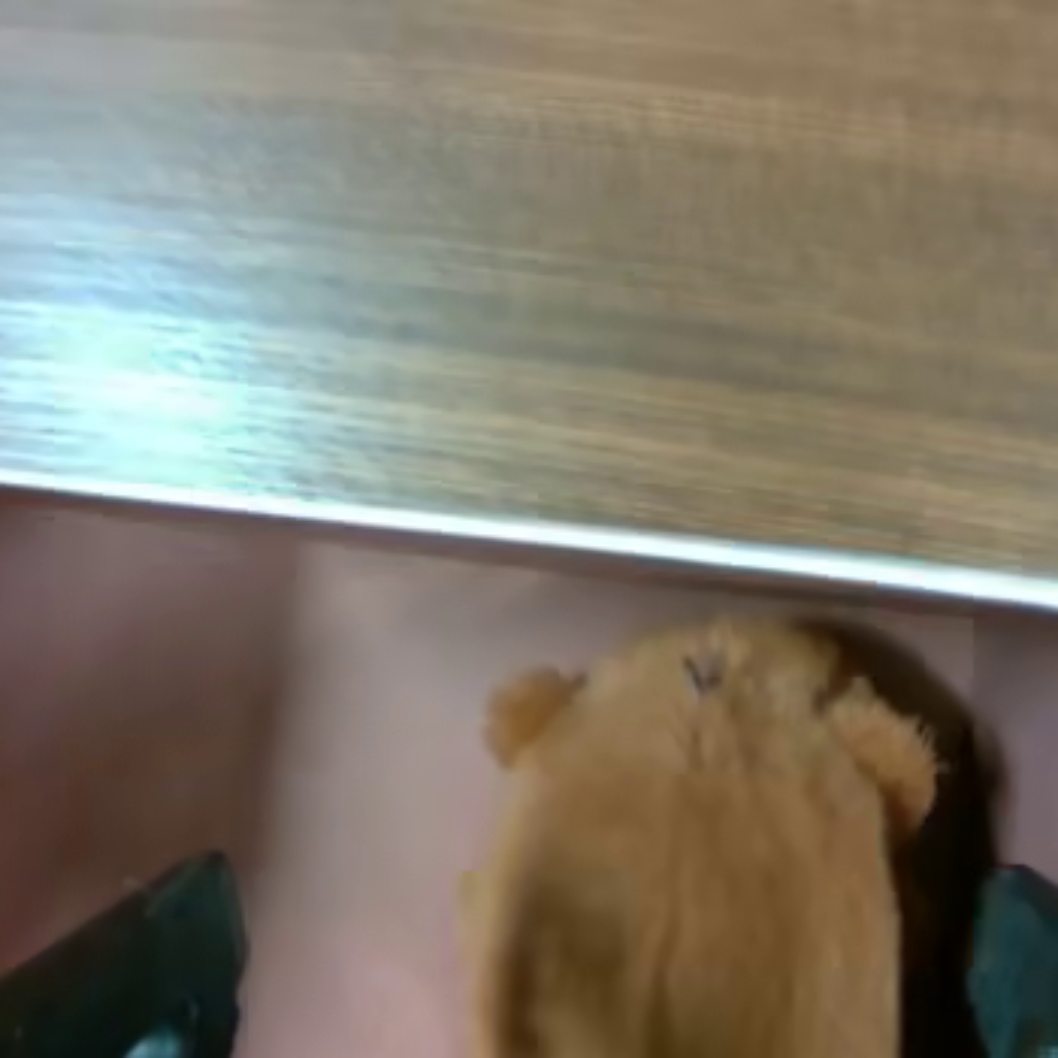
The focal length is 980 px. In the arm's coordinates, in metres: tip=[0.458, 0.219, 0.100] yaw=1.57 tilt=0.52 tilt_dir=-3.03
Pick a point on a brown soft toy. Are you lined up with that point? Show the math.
Brown soft toy: pixel (726, 781)
Spot straight below the gripper: (642, 827)
Gap right in the image ≈ 0.011 m
Gap up in the image ≈ 0.006 m
Image right, in the arm's axes = (cos(yaw), sin(yaw)) = (cos(1.57), sin(1.57)) = (0.001, 1.000)
Image up, in the arm's axes = (-sin(yaw), cos(yaw)) = (-1.000, 0.001)
Move = gap right × image right + gap up × image up = 0.011 × (0.001, 1.000) + 0.006 × (-1.000, 0.001) = (-0.006, 0.011) m
Target = tip + move = (0.458, 0.219) + (-0.006, 0.011) = (0.452, 0.230) m
Distance to move = √((-0.006)² + 0.011²) = 0.013 m
Lined up (within 0.02 m)? 0.013 < 0.02, so yes
